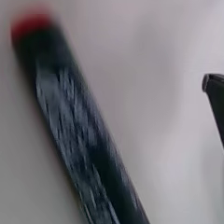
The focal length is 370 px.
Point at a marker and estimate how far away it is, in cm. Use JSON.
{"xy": [73, 152], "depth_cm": 13.6}
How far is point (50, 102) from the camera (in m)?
0.14
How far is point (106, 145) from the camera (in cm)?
13.8
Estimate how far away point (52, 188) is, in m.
0.14
